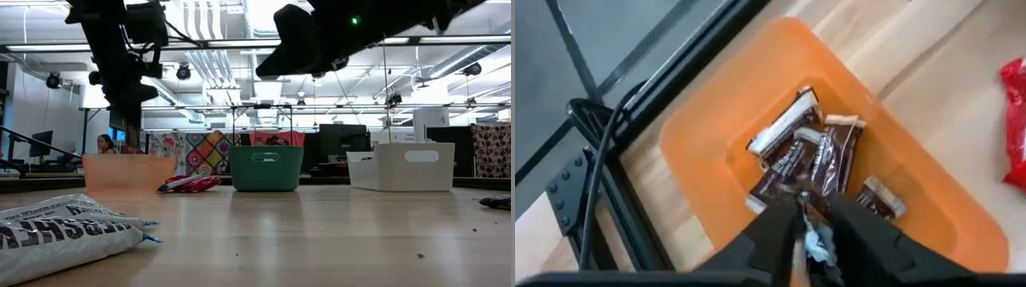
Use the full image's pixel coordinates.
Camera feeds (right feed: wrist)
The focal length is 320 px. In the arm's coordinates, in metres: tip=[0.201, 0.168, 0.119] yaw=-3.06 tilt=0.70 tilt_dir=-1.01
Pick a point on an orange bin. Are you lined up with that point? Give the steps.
Orange bin: pixel (700, 138)
Where the gripper would land if it went straight down: (863, 220)
Gap right in the picture ~ -0.116 m
Gap up in the picture ~ 0.064 m
Picture right, in the arm's axes = (cos(yaw), sin(yaw)) = (cos(-3.06), sin(-3.06)) = (-0.997, -0.082)
Picture up, in the arm's axes = (-sin(yaw), cos(yaw)) = (0.082, -0.997)
Move = gap right * picture right + gap up * picture up = -0.116 * (-0.997, -0.082) + 0.064 * (0.082, -0.997) = (0.121, -0.054) m
Goal = tip + move = (0.201, 0.168) + (0.121, -0.054) = (0.322, 0.114) m
Length of the move = sqrt(0.121**2 + (-0.054)**2) = 0.133 m
Lined up (within 0.02 m)? 0.133 >= 0.02, so no
